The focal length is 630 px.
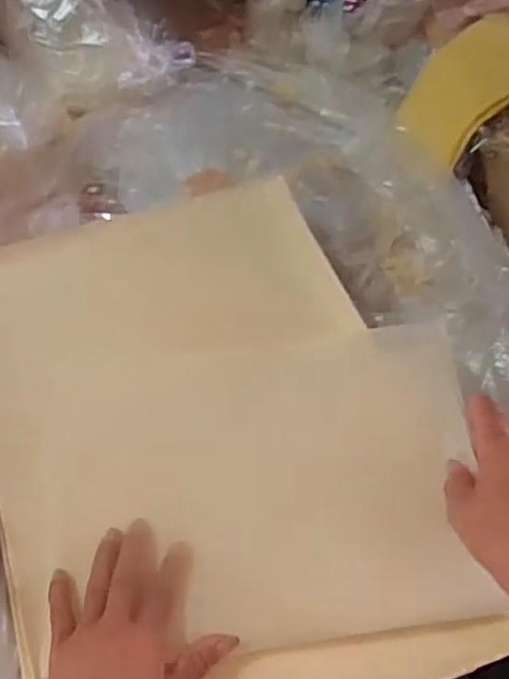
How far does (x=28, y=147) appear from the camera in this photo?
2.370 feet

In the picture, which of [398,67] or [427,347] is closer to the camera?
[427,347]

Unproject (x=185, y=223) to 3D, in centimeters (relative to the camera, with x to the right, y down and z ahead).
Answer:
(-6.8, -11.1, 63.1)

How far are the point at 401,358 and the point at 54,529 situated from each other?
309 millimetres

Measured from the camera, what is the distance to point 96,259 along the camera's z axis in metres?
0.61

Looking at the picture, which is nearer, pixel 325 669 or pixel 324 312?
pixel 325 669

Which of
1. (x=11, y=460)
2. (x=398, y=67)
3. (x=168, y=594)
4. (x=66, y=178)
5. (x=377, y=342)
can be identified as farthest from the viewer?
(x=398, y=67)

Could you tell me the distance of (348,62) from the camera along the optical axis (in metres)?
0.79

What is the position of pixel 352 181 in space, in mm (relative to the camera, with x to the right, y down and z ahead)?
(111, -177, 745)

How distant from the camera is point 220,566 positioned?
483 millimetres

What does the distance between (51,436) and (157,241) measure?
0.718 feet

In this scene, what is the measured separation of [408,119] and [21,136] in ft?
1.40

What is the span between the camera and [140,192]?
0.70 m

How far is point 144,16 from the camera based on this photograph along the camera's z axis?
0.78 metres

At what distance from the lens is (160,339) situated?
22.28 inches

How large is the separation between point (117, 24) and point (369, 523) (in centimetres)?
61.5

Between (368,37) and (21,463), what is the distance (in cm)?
65.6

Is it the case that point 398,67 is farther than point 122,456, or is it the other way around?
point 398,67

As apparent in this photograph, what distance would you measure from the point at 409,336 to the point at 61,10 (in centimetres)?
54.4

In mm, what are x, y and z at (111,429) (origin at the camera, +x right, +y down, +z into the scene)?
(-118, 75, 514)

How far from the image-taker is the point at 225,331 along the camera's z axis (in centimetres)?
57.2

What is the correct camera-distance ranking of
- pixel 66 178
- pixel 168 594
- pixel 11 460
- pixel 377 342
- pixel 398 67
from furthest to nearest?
pixel 398 67 → pixel 66 178 → pixel 377 342 → pixel 11 460 → pixel 168 594

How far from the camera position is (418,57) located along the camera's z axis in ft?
2.63
